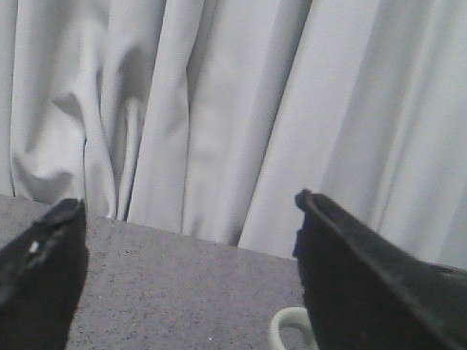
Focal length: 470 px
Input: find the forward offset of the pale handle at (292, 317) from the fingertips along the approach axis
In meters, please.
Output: about 0.137 meters
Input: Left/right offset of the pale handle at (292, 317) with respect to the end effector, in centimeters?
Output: right 6.5 centimeters
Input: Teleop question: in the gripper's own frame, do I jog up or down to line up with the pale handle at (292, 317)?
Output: down
